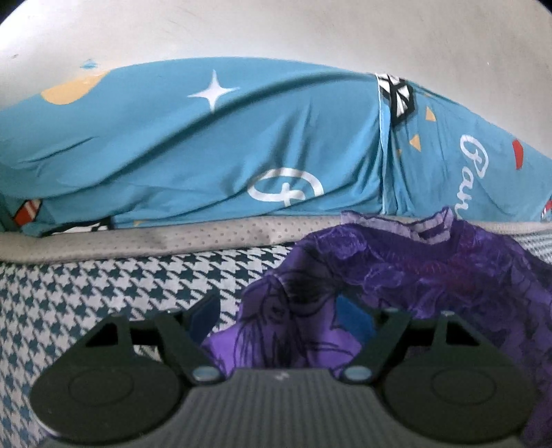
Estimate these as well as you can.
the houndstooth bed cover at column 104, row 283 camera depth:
19 cm.
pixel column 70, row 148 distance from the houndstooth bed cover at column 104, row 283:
14 cm.
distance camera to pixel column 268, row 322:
16 cm.
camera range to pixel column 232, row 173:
24 cm.
